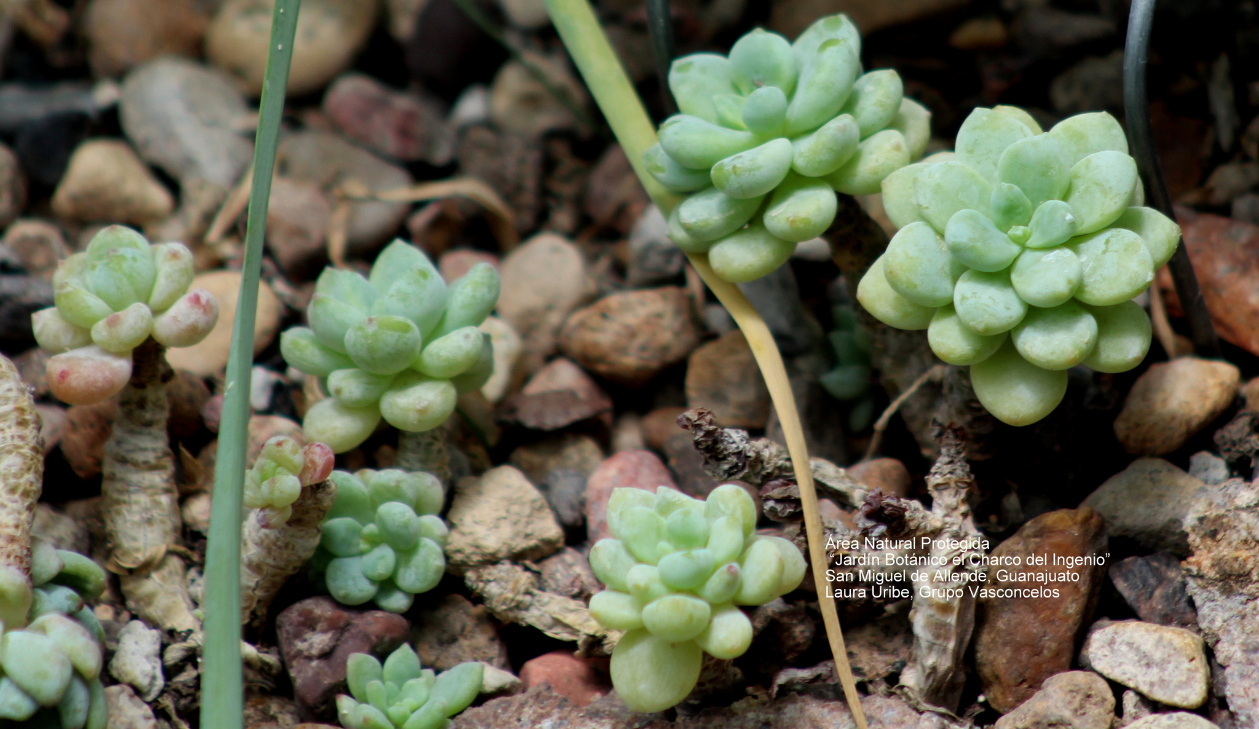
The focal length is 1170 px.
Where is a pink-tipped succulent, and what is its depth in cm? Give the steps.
Pixel: (118, 311)
Edges: (48, 372), (190, 252)
Apparent size = √((190 − 48)² + (372 − 252)²) = 186 px
True size ≈ 2.2 cm
Distance from the camera = focal length × true size ÷ apparent size = 1170 × 2.2 ÷ 186 = 13.8 cm
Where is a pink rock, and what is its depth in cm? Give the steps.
Pixel: (330, 647)
Edges: (291, 679), (383, 611)
Apparent size = √((383 − 291)² + (679 − 611)²) = 114 px
True size ≈ 1.4 cm
Distance from the camera = focal length × true size ÷ apparent size = 1170 × 1.4 ÷ 114 = 14.4 cm
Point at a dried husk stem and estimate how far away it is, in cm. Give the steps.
Pixel: (144, 498)
Edges: (136, 349), (156, 623)
Apparent size = √((156 − 136)² + (623 − 349)²) = 275 px
True size ≈ 3.5 cm
Distance from the camera = focal length × true size ÷ apparent size = 1170 × 3.5 ÷ 275 = 14.9 cm
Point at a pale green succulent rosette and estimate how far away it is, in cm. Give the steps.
Pixel: (1021, 254)
Edges: (976, 393), (1084, 114)
Apparent size = √((1084 − 976)² + (393 − 114)²) = 299 px
True size ≈ 3.4 cm
Distance from the camera = focal length × true size ÷ apparent size = 1170 × 3.4 ÷ 299 = 13.3 cm
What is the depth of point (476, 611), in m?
0.154
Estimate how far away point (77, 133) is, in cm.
21.8
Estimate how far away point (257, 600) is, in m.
0.145
